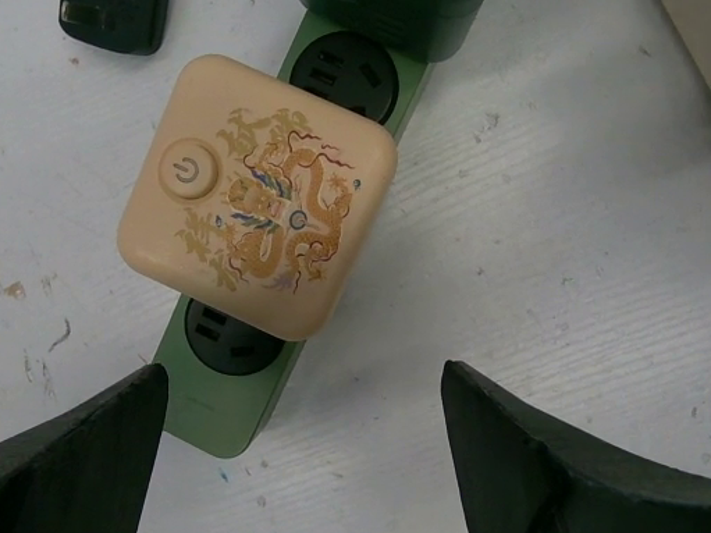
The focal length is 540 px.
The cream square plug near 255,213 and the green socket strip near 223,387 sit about 0.089 m from each other.
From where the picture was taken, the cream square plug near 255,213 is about 0.126 m away.
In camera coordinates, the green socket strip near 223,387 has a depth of 0.191 m.
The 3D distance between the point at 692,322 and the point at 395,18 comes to 0.157 m.
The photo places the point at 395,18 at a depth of 0.152 m.
